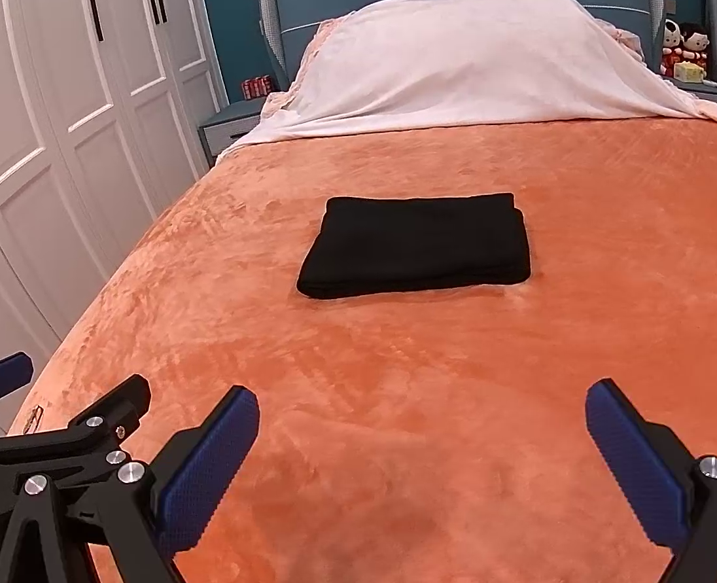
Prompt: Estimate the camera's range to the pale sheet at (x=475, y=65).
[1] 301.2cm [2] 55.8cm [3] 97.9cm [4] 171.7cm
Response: [3] 97.9cm

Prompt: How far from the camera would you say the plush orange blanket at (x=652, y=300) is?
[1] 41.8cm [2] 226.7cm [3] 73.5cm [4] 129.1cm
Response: [1] 41.8cm

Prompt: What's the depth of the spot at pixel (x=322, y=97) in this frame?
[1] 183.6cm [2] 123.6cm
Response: [2] 123.6cm

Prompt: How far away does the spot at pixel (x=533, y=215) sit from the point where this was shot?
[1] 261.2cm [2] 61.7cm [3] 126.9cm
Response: [2] 61.7cm

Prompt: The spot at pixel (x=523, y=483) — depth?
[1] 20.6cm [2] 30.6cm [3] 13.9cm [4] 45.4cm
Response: [2] 30.6cm

